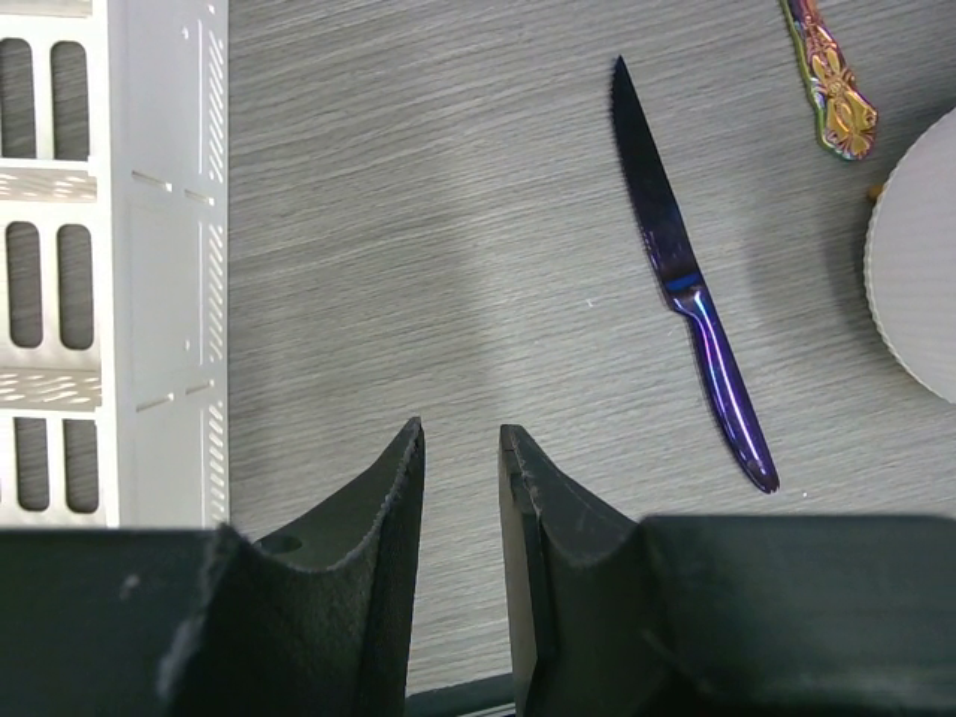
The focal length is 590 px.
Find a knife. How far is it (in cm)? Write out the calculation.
Position in the image: (684, 290)
Edges: (611, 90), (759, 488)
Apparent span = sqrt((759 - 611)**2 + (488 - 90)**2) = 425 px
Real span ~ 20.0 cm
Distance = focal length * real span / apparent span = 590 * 20.0 / 425 = 27.8 cm
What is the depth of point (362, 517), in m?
0.086
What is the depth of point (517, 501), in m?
0.095
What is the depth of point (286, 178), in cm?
26.9
